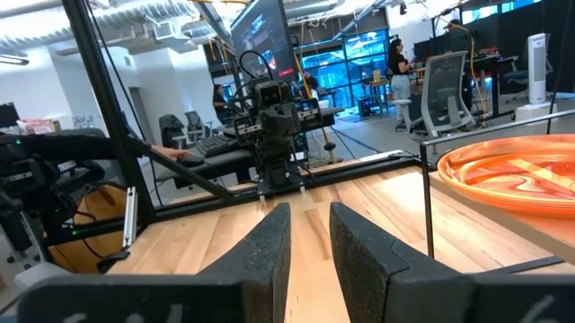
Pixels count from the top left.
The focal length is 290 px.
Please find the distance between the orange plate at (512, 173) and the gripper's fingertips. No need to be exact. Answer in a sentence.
Right now, the orange plate at (512, 173) is 23 cm from the gripper tips.
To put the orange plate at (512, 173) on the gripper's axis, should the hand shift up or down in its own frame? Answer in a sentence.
To aim directly at the orange plate at (512, 173), the end effector must shift, in its own frame, down.
